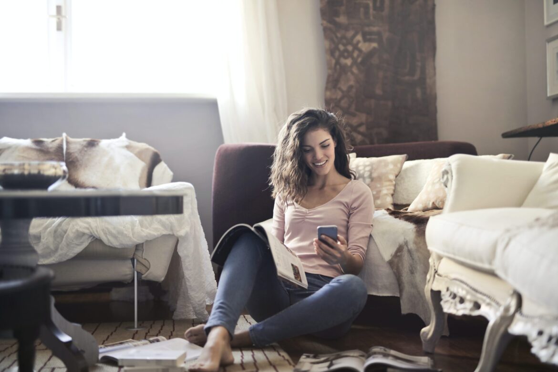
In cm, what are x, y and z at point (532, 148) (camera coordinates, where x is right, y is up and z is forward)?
(156, 23, 334)

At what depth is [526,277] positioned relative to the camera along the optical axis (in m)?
1.00

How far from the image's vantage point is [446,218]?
1.41 meters

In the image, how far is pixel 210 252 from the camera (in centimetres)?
318

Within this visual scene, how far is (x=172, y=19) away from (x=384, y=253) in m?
2.15

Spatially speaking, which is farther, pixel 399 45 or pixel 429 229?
pixel 399 45

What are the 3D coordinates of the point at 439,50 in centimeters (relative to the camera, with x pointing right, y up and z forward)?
(101, 85, 342)

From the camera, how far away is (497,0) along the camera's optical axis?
3480 millimetres

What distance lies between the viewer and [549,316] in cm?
97

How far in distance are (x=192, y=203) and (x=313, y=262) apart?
679 mm

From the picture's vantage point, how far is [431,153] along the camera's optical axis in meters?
2.66

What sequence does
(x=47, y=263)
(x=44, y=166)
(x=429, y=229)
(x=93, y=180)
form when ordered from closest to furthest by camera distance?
(x=44, y=166)
(x=429, y=229)
(x=47, y=263)
(x=93, y=180)

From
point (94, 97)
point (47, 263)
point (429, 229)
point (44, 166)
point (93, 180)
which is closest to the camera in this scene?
point (44, 166)

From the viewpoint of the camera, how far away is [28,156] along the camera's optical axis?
261 cm

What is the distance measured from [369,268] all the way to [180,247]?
29.8 inches

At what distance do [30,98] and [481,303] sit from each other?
268 cm

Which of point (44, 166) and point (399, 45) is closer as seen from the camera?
point (44, 166)

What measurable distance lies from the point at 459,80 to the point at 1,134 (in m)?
2.77

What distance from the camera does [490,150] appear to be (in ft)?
11.4

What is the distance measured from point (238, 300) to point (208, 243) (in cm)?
173

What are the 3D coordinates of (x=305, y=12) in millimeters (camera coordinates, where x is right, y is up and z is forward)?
(165, 1066, 3332)

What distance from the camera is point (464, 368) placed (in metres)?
1.46
